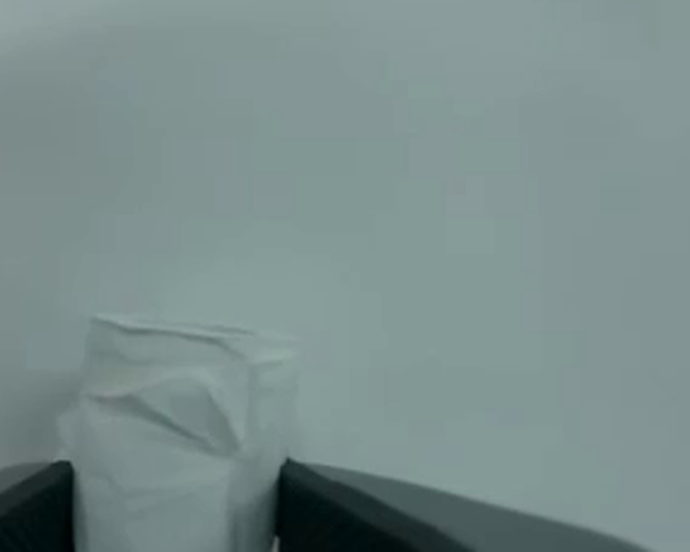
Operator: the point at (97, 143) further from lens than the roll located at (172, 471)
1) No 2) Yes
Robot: 2) Yes
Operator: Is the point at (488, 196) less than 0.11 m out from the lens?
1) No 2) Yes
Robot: 1) No
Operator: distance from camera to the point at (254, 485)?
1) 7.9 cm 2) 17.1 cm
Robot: 1) 7.9 cm
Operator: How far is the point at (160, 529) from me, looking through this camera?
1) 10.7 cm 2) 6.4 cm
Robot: 2) 6.4 cm
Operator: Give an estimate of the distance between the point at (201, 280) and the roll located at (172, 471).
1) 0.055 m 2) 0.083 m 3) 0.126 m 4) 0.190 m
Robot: 2) 0.083 m
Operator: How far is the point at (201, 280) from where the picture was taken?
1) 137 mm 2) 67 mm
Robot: 1) 137 mm
